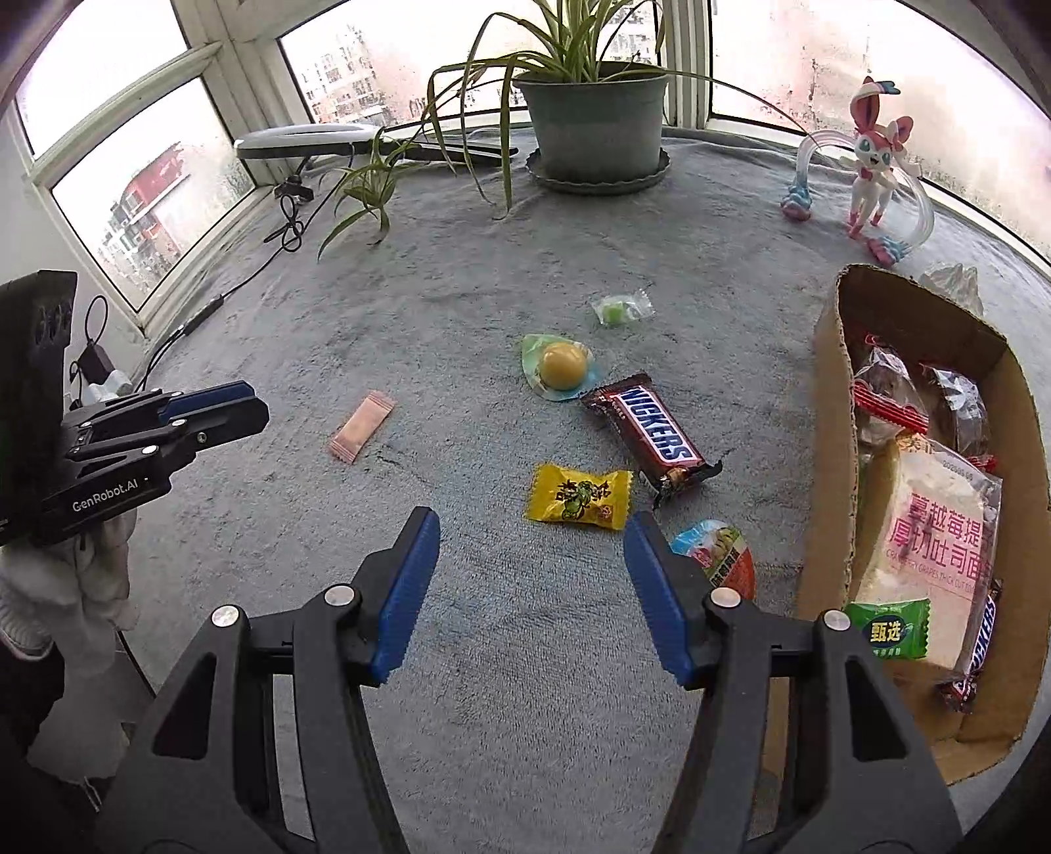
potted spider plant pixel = column 592, row 125
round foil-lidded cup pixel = column 716, row 554
